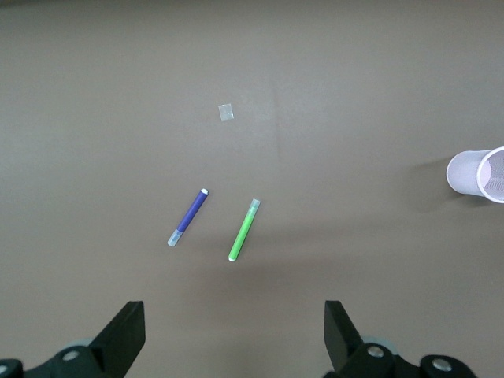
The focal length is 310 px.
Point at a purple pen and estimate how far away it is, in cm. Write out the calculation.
Pixel: (201, 196)
Edge pixels: (170, 246), (206, 189)
Size in the image = sqrt((206 - 170)^2 + (246 - 189)^2) = 67 px
True size ≈ 13.5 cm
Distance = focal length * true size / size in the image = 310 * 13.5 / 67 = 62.5 cm
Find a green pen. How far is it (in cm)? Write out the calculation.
Pixel: (249, 218)
Edge pixels: (230, 261), (257, 199)
Size in the image = sqrt((257 - 230)^2 + (261 - 199)^2) = 68 px
True size ≈ 13.2 cm
Distance = focal length * true size / size in the image = 310 * 13.2 / 68 = 60.2 cm
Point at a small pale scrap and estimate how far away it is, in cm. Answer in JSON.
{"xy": [224, 109], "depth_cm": 57.7}
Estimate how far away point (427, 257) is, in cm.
59.1
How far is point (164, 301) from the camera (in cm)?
62.4
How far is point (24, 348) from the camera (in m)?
0.65
